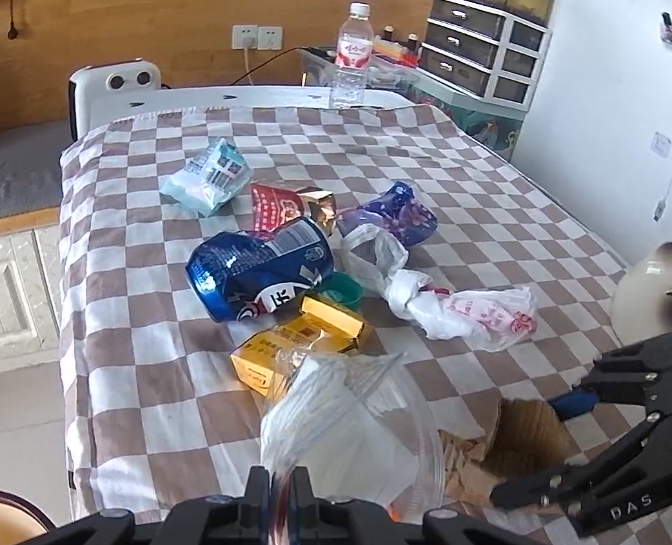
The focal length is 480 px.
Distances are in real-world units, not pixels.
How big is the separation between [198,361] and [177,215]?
213 mm

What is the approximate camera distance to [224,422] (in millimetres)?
285

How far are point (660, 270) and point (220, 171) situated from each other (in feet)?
1.54

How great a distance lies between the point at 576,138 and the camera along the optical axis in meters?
1.24

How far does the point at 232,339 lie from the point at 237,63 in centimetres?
137.2

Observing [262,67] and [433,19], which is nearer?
[433,19]

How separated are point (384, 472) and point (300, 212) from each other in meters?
0.32

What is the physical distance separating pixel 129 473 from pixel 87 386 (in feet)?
0.27

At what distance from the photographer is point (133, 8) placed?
1.22m

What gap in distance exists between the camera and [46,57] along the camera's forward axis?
46.09 inches

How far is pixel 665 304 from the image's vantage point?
1.315 ft

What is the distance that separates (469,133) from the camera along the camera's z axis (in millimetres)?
1356

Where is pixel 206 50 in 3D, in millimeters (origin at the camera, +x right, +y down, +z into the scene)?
(-388, -735, 1403)

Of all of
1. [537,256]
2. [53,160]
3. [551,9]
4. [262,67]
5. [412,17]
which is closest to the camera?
[537,256]

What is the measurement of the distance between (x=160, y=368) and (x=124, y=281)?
10.9 centimetres

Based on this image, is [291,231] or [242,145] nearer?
[291,231]

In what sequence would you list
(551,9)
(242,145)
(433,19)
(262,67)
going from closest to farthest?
(242,145)
(551,9)
(433,19)
(262,67)

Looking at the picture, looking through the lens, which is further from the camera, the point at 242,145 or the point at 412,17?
the point at 412,17

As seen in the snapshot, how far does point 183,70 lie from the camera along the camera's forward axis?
140.9cm

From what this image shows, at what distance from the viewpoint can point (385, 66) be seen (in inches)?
57.48

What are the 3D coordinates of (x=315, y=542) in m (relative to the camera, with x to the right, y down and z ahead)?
(-0.003, 0.058, 0.092)

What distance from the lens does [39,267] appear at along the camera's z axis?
0.99 metres

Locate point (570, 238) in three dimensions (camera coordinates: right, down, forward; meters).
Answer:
(0.331, -0.061, 0.626)
